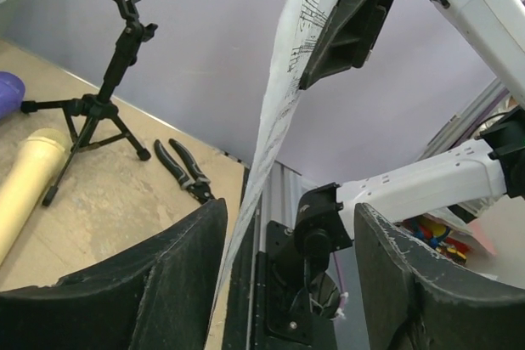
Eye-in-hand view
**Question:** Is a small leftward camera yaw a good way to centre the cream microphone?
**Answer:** Yes.

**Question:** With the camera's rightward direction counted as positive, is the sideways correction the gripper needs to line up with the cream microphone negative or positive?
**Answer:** Negative.

